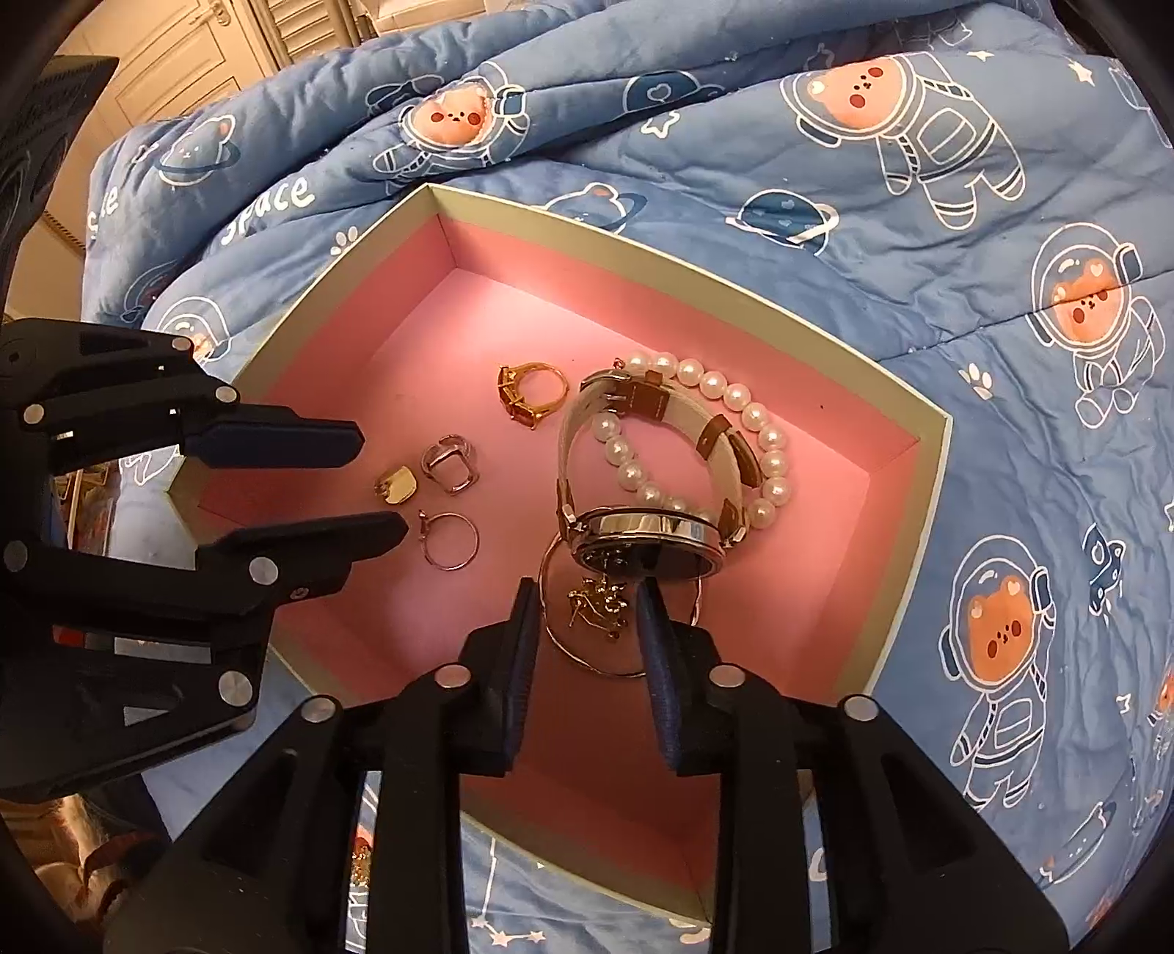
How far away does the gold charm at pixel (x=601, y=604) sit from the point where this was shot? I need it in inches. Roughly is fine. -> 5 in from the camera.
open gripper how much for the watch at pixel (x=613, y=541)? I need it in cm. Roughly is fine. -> About 6 cm across.
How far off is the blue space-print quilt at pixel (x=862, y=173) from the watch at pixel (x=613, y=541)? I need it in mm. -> I'd say 190 mm.
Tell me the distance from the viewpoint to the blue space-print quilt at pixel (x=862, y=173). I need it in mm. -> It's 138 mm away.
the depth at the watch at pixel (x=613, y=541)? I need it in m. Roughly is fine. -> Approximately 0.11 m.
